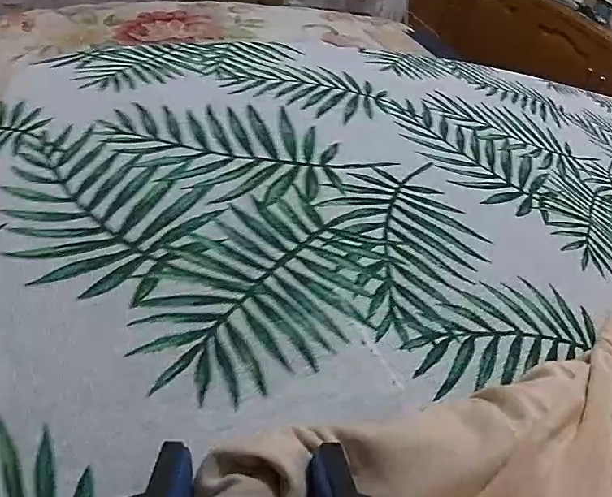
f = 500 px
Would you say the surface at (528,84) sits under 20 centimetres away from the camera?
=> Nope
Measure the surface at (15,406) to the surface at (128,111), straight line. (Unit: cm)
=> 17.2 centimetres
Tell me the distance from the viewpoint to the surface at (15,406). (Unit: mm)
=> 117 millimetres
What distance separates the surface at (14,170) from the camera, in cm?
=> 19.4 centimetres
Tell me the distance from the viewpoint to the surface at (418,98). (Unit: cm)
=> 32.4 centimetres
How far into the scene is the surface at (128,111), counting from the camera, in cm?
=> 24.4 centimetres
